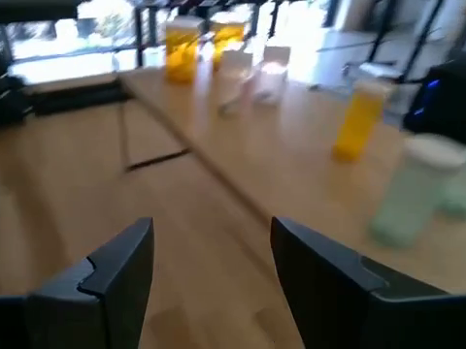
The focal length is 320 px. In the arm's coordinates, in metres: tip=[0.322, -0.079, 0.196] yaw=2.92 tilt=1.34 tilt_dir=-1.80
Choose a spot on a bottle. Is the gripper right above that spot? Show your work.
Bottle: pixel (435, 156)
Spot straight below the gripper: below the image
Offset right in the image ≈ 0.110 m
Offset up in the image ≈ 0.052 m
Image right, in the arm's axes = (cos(yaw), sin(yaw)) = (cos(2.92), sin(2.92)) = (-0.976, 0.220)
Image up, in the arm's axes = (-sin(yaw), cos(yaw)) = (-0.220, -0.976)
Move = offset right × image right + offset up × image up = 0.110 × (-0.976, 0.220) + 0.052 × (-0.220, -0.976) = (-0.119, -0.027) m
Target = tip + move = (0.322, -0.079) + (-0.119, -0.027) = (0.203, -0.106) m
Length of the move = √((-0.119)² + (-0.027)²) = 0.122 m
Lined up (within 0.02 m)? 0.122 ≥ 0.02, so no
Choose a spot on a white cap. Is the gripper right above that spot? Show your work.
White cap: pixel (184, 23)
Spot straight below the gripper: below the image
Offset right in the image ≈ -0.016 m
Offset up in the image ≈ 0.301 m
Image right, in the arm's axes = (cos(yaw), sin(yaw)) = (cos(2.92), sin(2.92)) = (-0.976, 0.220)
Image up, in the arm's axes = (-sin(yaw), cos(yaw)) = (-0.220, -0.976)
Move = offset right × image right + offset up × image up = -0.016 × (-0.976, 0.220) + 0.301 × (-0.220, -0.976) = (-0.051, -0.297) m
Target = tip + move = (0.322, -0.079) + (-0.051, -0.297) = (0.271, -0.376) m
Length of the move = √((-0.051)² + (-0.297)²) = 0.301 m
Lined up (within 0.02 m)? 0.301 ≥ 0.02, so no
